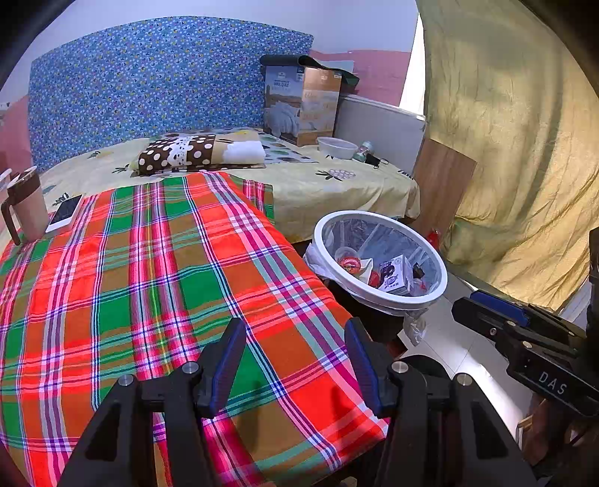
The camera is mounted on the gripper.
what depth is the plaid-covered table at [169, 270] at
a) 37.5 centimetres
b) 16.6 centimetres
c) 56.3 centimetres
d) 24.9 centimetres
d
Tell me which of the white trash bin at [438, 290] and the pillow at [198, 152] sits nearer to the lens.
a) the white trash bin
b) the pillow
a
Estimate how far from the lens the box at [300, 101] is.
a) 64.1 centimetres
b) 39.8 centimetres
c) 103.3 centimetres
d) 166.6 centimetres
c
